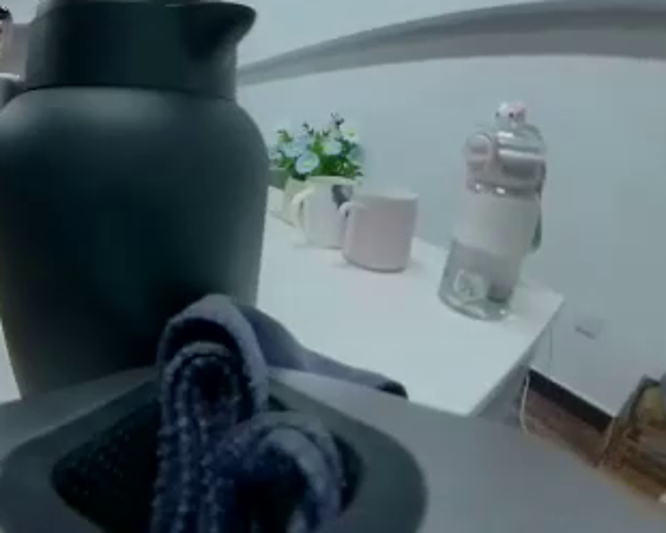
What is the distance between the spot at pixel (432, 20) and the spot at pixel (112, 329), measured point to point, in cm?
177.6
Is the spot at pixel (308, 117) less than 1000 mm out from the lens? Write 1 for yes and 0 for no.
0
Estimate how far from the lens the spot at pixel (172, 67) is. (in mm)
87
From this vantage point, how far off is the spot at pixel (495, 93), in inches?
51.7
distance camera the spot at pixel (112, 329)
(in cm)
9.4
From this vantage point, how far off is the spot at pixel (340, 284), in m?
0.380
